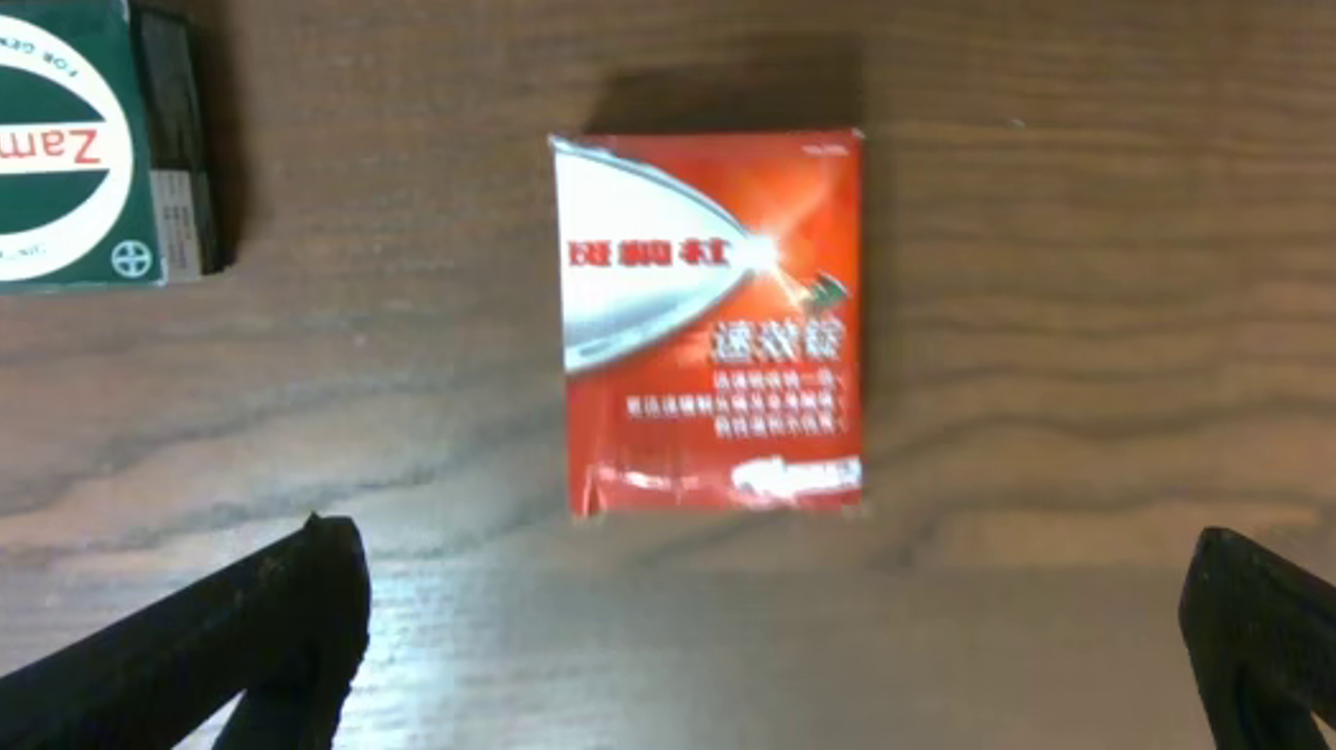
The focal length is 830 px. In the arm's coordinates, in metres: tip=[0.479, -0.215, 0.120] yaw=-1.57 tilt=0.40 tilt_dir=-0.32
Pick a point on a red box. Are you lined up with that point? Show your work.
Red box: pixel (710, 218)
Going straight down, the gripper lands at: (720, 422)
Offset right in the image ≈ -0.003 m
Offset up in the image ≈ 0.046 m
Image right, in the arm's axes = (cos(yaw), sin(yaw)) = (cos(-1.57), sin(-1.57)) = (0.001, -1.000)
Image up, in the arm's axes = (-sin(yaw), cos(yaw)) = (1.000, 0.001)
Move = offset right × image right + offset up × image up = -0.003 × (0.001, -1.000) + 0.046 × (1.000, 0.001) = (0.046, 0.003) m
New position = tip + move = (0.479, -0.215) + (0.046, 0.003) = (0.525, -0.212) m
Length of the move = √(0.046² + 0.003²) = 0.046 m
Lined up (within 0.02 m)? 0.046 ≥ 0.02, so no
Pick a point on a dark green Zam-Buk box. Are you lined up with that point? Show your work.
Dark green Zam-Buk box: pixel (85, 154)
Going straight down, the gripper lands at: (720, 422)
Offset right in the image ≈ -0.137 m
Offset up in the image ≈ 0.058 m
Image right, in the arm's axes = (cos(yaw), sin(yaw)) = (cos(-1.57), sin(-1.57)) = (0.001, -1.000)
Image up, in the arm's axes = (-sin(yaw), cos(yaw)) = (1.000, 0.001)
Move = offset right × image right + offset up × image up = -0.137 × (0.001, -1.000) + 0.058 × (1.000, 0.001) = (0.058, 0.137) m
New position = tip + move = (0.479, -0.215) + (0.058, 0.137) = (0.537, -0.078) m
Length of the move = √(0.058² + 0.137²) = 0.149 m
Lined up (within 0.02 m)? 0.149 ≥ 0.02, so no
